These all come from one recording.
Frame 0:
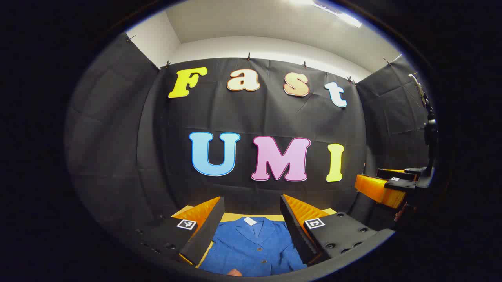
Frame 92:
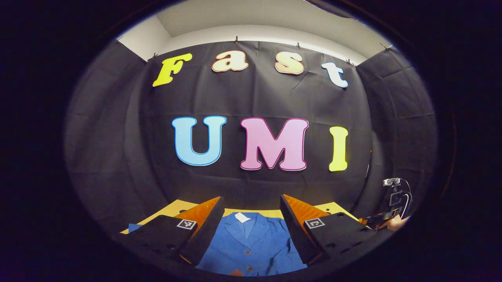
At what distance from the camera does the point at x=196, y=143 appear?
Approximately 0.637 m
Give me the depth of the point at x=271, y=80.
Approximately 0.609 m
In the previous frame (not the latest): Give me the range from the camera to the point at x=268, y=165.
Approximately 0.748 m
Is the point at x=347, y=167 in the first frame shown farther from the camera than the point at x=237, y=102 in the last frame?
Yes
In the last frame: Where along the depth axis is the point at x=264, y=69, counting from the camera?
Approximately 0.602 m
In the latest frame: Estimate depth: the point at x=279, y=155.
Approximately 0.641 m
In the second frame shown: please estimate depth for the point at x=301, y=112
Approximately 0.625 m
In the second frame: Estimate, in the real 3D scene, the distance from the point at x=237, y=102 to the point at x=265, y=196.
Approximately 0.622 m
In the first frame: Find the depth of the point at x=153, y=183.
Approximately 0.681 m
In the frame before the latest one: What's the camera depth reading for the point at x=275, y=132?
Approximately 0.751 m
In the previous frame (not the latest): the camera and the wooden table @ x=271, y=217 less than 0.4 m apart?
No
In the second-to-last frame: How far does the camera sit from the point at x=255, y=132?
Approximately 0.752 m
